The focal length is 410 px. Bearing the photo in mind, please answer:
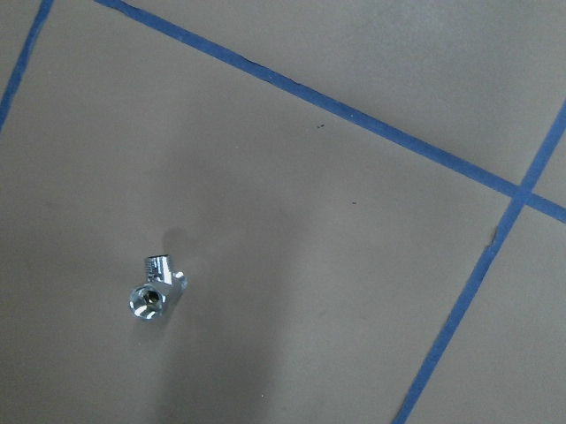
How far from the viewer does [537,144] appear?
308 mm

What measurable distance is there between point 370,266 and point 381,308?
35 millimetres

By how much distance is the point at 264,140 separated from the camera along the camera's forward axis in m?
0.324

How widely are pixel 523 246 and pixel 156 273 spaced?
0.280 metres

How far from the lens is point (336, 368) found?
1.092 feet

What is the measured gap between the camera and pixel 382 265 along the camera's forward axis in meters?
0.324

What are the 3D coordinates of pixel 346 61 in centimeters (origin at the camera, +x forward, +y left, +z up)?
(31.4, -4.8, 11.5)

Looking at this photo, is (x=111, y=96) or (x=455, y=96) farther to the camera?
(x=111, y=96)

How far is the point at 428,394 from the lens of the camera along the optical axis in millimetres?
328

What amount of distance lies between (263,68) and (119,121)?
124 millimetres

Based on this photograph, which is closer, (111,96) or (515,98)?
(515,98)

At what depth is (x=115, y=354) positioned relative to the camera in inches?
13.64

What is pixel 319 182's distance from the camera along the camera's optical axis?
32.3 cm

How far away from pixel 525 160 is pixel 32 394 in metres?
0.451

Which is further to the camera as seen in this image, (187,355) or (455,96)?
(187,355)

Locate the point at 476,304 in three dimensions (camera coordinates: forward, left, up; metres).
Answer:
(0.320, -0.151, -0.074)

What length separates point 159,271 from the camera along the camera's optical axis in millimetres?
303

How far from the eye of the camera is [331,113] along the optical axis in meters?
0.319

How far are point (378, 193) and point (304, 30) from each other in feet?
0.455

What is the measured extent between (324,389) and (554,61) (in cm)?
31.0

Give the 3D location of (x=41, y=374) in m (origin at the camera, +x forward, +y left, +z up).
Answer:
(0.353, 0.210, -0.142)
